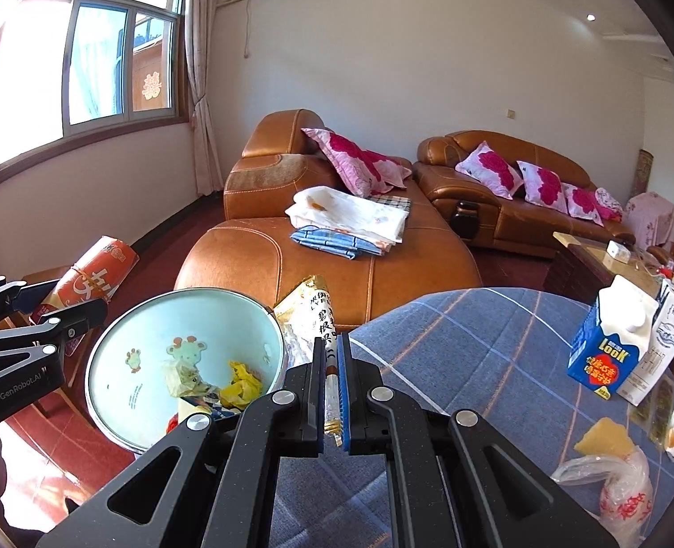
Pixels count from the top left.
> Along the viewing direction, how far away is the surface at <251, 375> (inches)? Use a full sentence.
The depth at the surface at <251, 375> is 13.3 inches.
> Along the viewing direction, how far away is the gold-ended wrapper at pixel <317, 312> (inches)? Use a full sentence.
The depth at the gold-ended wrapper at pixel <317, 312> is 6.1 inches.
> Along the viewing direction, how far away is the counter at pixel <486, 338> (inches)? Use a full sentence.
The depth at the counter at pixel <486, 338> is 9.4 inches.
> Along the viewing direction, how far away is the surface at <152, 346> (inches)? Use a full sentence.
The depth at the surface at <152, 346> is 11.5 inches.
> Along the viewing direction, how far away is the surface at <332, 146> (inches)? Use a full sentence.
The depth at the surface at <332, 146> is 50.0 inches.
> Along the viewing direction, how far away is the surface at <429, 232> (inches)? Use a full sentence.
The depth at the surface at <429, 232> is 39.2 inches.
